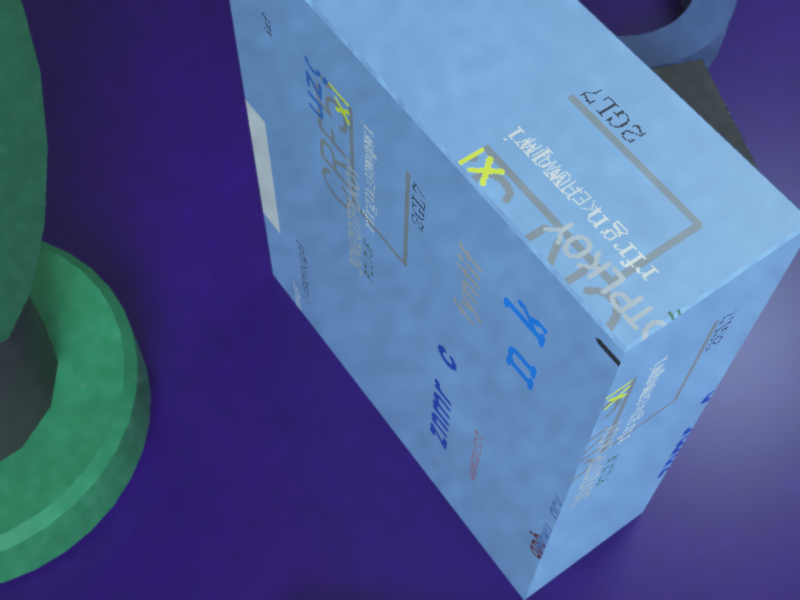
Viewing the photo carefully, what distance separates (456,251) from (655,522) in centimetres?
18.3

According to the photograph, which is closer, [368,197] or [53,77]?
[368,197]

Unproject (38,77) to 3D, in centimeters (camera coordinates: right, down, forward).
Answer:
(-10.4, -6.4, 33.2)

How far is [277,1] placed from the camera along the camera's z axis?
0.999 ft

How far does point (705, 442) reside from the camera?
0.441m

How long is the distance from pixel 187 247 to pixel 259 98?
13.3 cm

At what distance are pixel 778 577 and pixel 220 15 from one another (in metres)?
0.348

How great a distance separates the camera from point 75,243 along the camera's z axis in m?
0.481

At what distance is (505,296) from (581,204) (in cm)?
3.3

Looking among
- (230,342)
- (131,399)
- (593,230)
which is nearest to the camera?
(593,230)

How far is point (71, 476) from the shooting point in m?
0.394

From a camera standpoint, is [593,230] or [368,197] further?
[368,197]

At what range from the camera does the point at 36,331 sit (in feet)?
1.275

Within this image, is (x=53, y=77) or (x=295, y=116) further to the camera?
(x=53, y=77)

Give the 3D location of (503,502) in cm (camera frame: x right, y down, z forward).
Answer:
(3.3, 6.5, 36.8)

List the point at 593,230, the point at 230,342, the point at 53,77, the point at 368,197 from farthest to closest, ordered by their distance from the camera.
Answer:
the point at 53,77 → the point at 230,342 → the point at 368,197 → the point at 593,230

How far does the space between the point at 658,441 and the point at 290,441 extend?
155 mm

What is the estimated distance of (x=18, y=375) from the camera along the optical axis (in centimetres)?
37.6

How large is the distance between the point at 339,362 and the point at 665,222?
220 mm

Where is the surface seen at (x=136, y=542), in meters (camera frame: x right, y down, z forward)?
(-0.096, 0.088, 0.418)

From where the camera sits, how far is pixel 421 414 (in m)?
0.396

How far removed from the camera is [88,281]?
43.2 centimetres

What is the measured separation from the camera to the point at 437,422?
1.261ft
